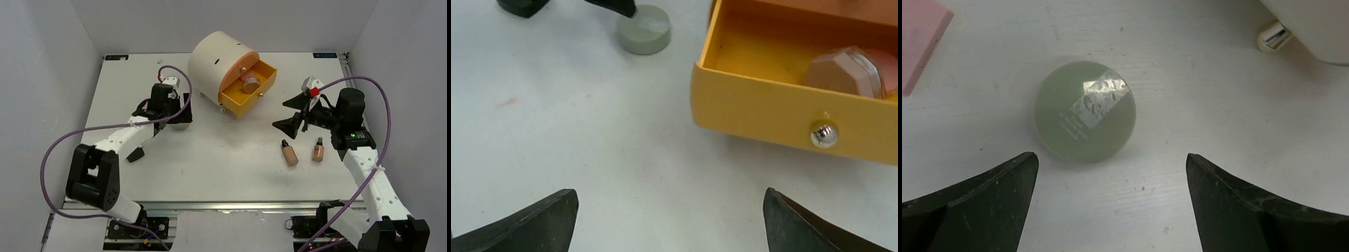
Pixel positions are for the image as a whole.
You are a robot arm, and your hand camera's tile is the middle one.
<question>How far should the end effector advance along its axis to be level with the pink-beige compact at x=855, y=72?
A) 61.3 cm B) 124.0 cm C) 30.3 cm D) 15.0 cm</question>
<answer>D) 15.0 cm</answer>
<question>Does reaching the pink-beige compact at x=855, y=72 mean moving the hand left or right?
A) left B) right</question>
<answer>B) right</answer>
